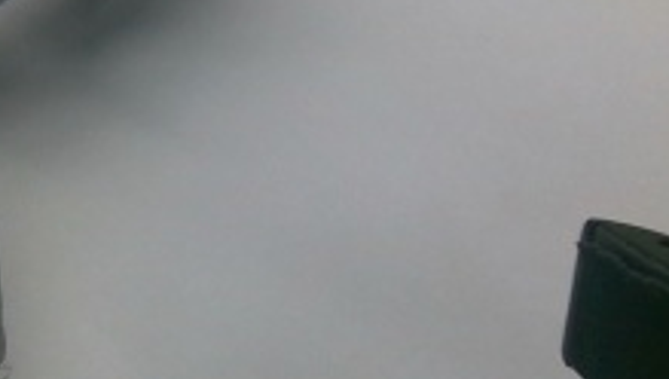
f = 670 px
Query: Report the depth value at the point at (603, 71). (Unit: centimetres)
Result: 29.2 centimeters
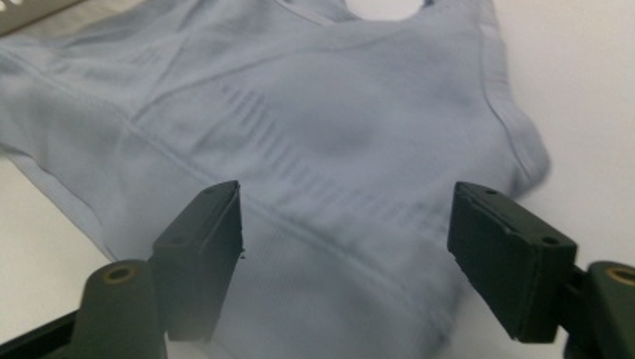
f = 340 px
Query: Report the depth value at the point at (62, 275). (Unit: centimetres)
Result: 15.6 centimeters
